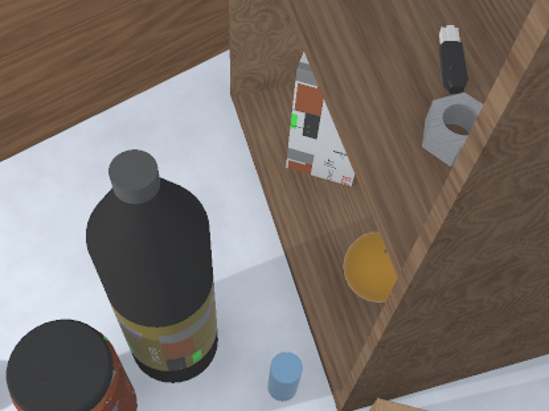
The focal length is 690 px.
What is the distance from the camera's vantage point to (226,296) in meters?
0.715

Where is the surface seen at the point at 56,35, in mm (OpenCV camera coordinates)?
(-273, -212, 869)

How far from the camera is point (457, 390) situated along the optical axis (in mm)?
675

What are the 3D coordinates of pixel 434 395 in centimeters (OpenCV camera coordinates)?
(15.9, 18.9, 67.1)

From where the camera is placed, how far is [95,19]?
2.917 feet

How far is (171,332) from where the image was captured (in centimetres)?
54.6

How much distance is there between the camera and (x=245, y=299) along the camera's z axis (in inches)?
28.14

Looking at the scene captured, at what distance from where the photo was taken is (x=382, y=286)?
0.660 meters

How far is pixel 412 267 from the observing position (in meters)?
0.381

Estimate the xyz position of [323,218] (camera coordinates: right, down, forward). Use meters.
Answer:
(0.054, 0.015, 0.757)

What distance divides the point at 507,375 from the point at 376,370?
0.211 m

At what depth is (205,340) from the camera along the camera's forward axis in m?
0.611

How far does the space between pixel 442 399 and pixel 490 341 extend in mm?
124

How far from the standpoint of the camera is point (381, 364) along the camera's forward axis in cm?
53.2
